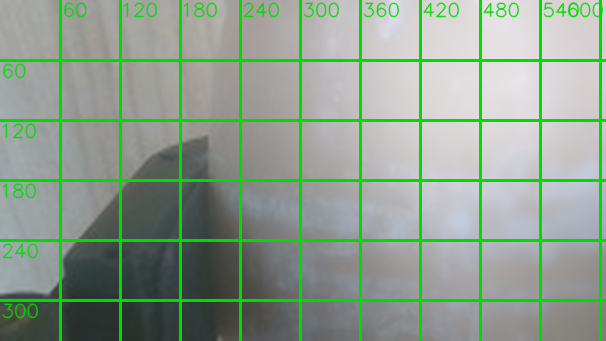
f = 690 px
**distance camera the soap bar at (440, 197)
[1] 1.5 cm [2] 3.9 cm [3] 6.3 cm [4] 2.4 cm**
3

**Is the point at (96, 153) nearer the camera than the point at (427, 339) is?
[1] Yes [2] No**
2

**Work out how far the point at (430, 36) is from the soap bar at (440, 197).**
1.5 cm

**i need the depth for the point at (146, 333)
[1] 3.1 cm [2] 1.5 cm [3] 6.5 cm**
3

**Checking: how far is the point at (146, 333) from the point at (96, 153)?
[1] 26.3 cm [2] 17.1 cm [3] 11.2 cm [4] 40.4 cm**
3

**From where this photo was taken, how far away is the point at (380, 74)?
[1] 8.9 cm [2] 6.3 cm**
2

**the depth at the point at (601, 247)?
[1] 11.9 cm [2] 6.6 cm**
2

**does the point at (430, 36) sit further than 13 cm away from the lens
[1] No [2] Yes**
1

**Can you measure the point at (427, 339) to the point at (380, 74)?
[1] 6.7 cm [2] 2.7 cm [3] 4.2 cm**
2

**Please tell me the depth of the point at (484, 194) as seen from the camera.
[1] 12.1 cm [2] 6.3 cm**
2

